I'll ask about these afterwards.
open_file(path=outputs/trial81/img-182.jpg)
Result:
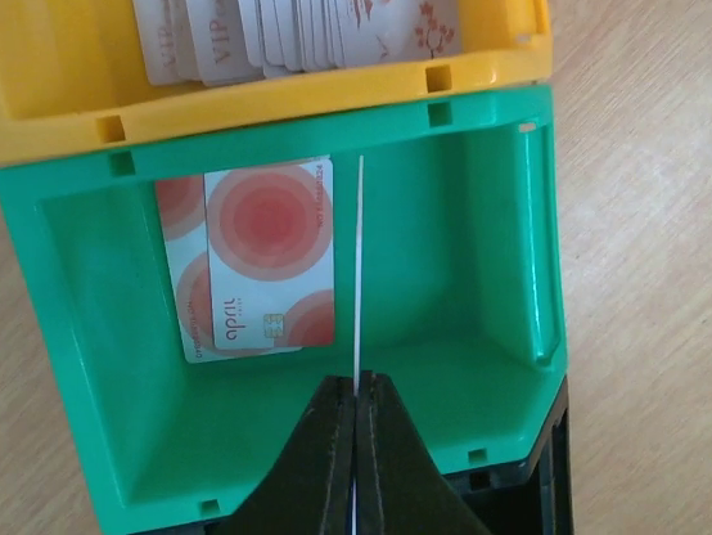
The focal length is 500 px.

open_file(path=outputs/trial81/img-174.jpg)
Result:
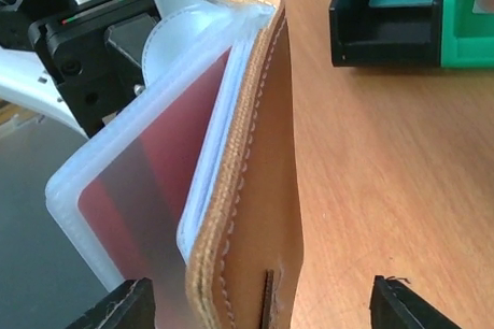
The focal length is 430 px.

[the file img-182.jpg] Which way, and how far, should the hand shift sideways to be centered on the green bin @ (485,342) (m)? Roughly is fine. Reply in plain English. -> About 0.06 metres to the right.
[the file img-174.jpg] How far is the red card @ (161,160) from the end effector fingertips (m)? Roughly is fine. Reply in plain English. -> That's about 0.04 metres.
